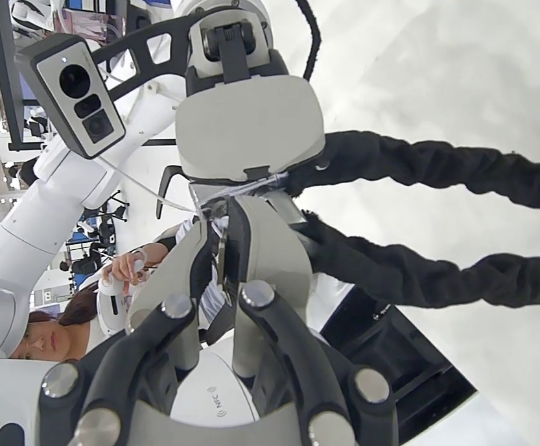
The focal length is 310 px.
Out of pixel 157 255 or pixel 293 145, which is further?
pixel 157 255

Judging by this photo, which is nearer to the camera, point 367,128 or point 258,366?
point 258,366

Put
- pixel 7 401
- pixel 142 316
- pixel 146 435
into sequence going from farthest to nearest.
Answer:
pixel 7 401, pixel 142 316, pixel 146 435

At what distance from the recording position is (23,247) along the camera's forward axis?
0.38 m

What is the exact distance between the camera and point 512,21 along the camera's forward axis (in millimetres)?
278

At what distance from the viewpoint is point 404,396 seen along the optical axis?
739 mm

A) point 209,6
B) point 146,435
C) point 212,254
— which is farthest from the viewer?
point 209,6

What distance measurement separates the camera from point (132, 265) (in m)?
0.89

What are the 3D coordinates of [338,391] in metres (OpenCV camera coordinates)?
(0.014, 0.035, 0.067)

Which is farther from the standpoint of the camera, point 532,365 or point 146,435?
point 532,365

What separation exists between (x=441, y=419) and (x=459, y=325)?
1.438 feet

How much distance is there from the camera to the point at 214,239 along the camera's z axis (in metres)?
0.12

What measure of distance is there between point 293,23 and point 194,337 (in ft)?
1.75

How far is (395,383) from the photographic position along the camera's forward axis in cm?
76.9

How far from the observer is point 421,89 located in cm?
35.2

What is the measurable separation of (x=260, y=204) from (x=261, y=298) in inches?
1.77

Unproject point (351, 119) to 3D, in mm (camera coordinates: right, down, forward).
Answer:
(109, -142, 430)

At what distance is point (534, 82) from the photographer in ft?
0.90

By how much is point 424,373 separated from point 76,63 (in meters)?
0.86

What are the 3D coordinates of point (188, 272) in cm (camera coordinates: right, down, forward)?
(-2.6, 1.5, 9.6)

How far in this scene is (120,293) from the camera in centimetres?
82.4

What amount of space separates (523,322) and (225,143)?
34.3 centimetres
